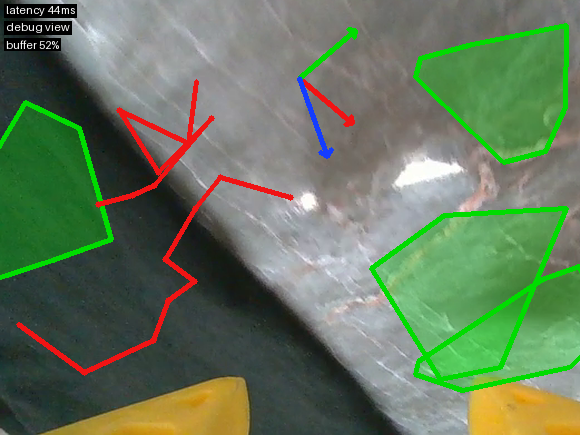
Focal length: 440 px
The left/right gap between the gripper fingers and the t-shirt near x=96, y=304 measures 8.5 centimeters left.
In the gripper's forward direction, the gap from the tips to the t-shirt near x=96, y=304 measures 4.8 centimeters.
